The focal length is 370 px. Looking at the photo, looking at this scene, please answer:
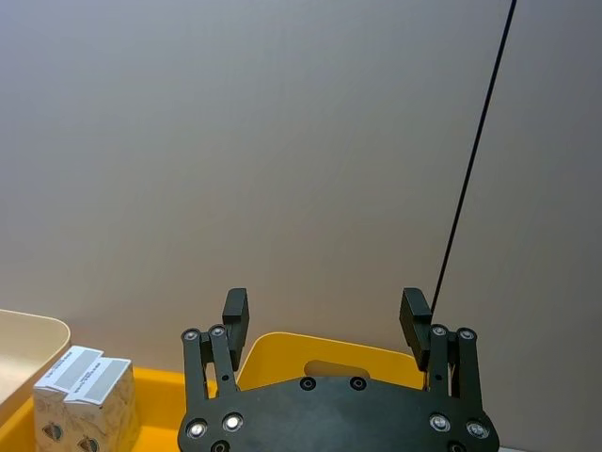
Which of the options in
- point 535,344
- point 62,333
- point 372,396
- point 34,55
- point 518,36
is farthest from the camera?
point 62,333

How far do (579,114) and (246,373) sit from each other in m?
0.41

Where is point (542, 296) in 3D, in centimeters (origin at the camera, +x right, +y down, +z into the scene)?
(26.4, 7.7, 40.4)

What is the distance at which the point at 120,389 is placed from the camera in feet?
1.17

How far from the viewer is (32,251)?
1.451 feet

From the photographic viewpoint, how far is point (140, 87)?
372mm

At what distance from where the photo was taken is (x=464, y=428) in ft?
0.35

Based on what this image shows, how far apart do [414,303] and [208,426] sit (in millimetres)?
97

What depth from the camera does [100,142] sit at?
0.39 metres

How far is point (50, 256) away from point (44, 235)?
27 millimetres

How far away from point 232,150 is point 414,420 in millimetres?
325

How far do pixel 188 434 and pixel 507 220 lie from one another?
1.232ft

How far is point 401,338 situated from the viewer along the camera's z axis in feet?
1.43

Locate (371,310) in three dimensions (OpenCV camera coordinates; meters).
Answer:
(0.079, 0.097, 0.428)

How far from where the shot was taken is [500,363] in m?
0.43

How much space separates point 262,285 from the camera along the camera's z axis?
1.408ft

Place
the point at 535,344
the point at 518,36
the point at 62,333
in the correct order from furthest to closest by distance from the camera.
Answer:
the point at 62,333 → the point at 535,344 → the point at 518,36

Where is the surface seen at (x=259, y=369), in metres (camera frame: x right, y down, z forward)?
(-0.051, 0.168, 0.432)

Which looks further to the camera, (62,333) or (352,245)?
(62,333)

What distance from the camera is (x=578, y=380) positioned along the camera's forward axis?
432mm

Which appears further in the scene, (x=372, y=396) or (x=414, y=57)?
(x=414, y=57)

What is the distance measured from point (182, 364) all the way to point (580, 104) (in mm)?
523

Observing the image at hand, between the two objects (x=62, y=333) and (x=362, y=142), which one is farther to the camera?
(x=62, y=333)
